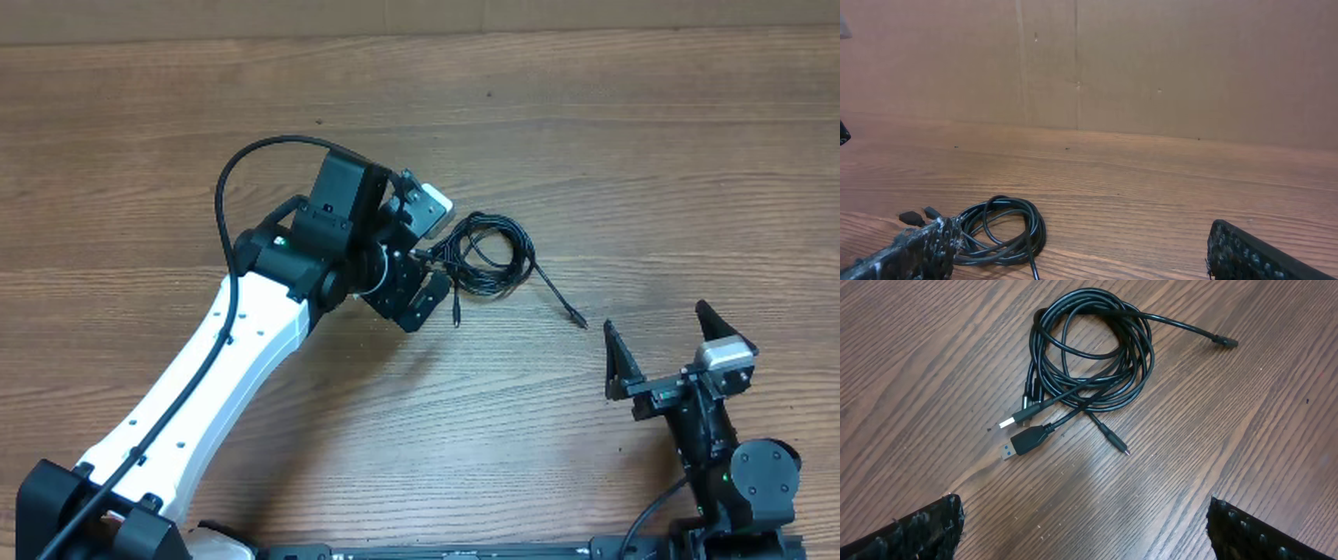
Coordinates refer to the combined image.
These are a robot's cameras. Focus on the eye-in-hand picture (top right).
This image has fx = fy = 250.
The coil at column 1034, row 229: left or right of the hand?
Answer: left
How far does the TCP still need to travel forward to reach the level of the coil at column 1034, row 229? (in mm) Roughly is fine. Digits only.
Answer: 168
